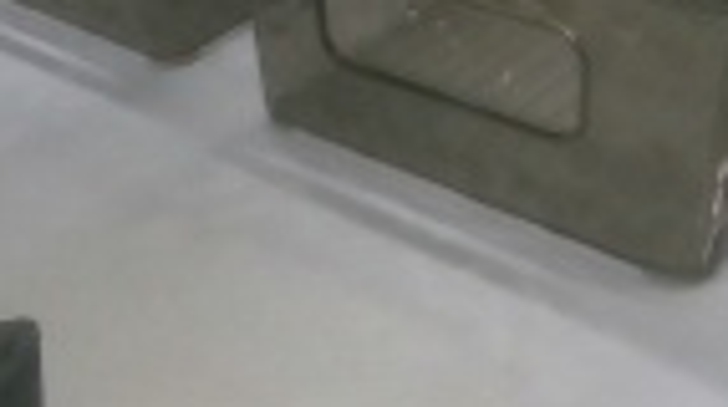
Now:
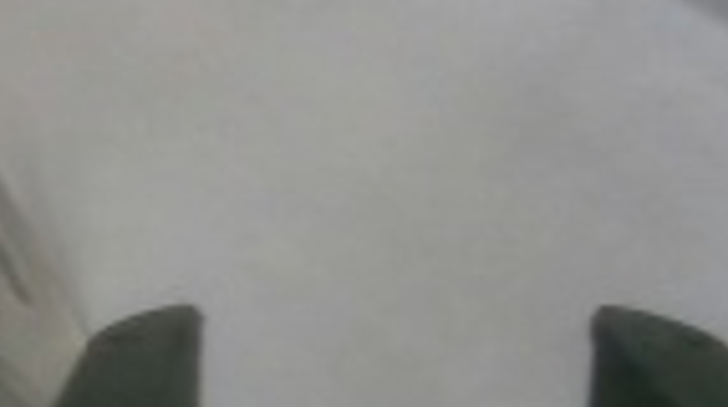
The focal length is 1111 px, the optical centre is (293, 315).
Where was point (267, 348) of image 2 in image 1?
out of view
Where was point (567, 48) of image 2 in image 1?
out of view
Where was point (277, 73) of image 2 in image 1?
out of view
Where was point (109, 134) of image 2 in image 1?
out of view
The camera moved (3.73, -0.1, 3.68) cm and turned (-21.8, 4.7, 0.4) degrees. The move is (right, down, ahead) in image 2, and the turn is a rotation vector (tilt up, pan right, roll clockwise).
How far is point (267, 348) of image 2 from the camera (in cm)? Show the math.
In image 1: out of view, so can't triangulate
Depth by eye ≈ 17.0 cm
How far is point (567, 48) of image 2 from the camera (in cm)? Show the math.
In image 1: out of view, so can't triangulate
Depth by eye ≈ 19.3 cm
